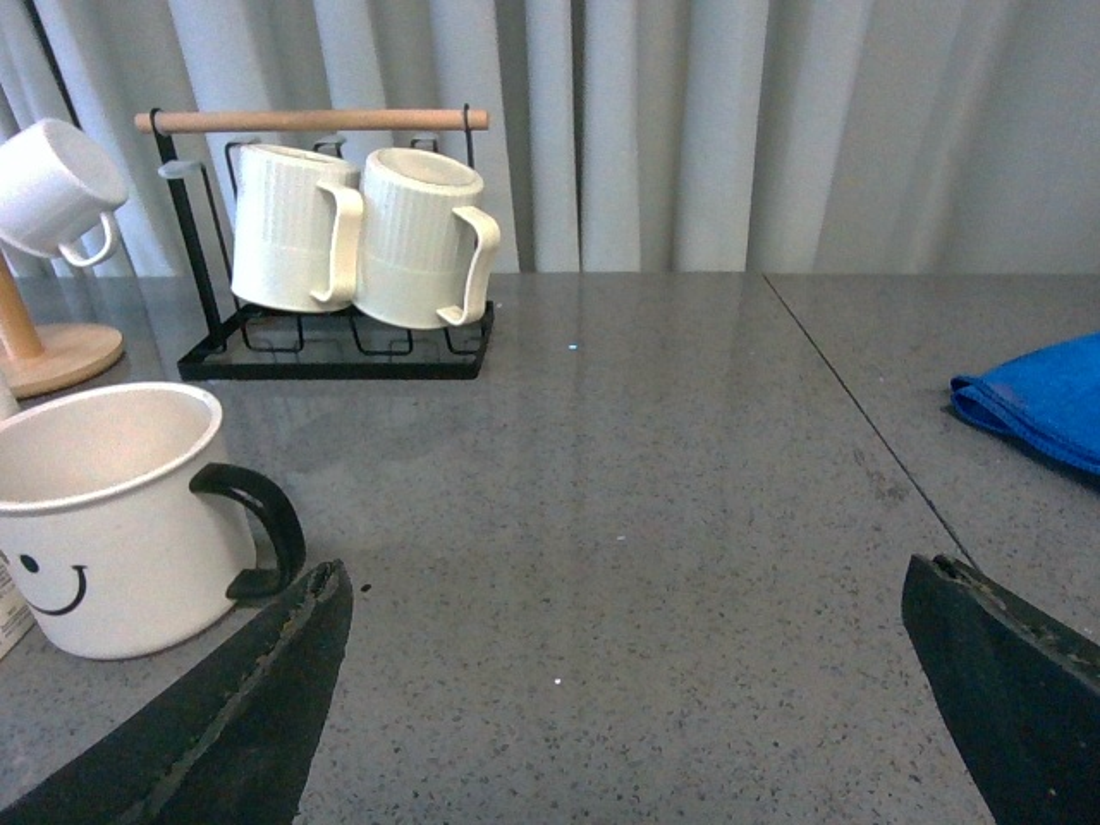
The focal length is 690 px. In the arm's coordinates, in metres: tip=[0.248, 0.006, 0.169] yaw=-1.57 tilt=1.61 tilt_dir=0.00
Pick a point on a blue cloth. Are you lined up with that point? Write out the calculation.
Blue cloth: pixel (1040, 401)
Spot straight below the gripper: below the picture
Error right in the picture ≈ 0.279 m
Error up in the picture ≈ 0.283 m
Picture right, in the arm's axes = (cos(yaw), sin(yaw)) = (cos(-1.57), sin(-1.57)) = (0.001, -1.000)
Picture up, in the arm's axes = (-sin(yaw), cos(yaw)) = (1.000, 0.001)
Move = error right × picture right + error up × picture up = 0.279 × (0.001, -1.000) + 0.283 × (1.000, 0.001) = (0.283, -0.279) m
New position = tip + move = (0.248, 0.006) + (0.283, -0.279) = (0.531, -0.273) m
Length of the move = √(0.283² + (-0.279)²) = 0.397 m
Lined up (within 0.02 m)? 0.397 ≥ 0.02, so no
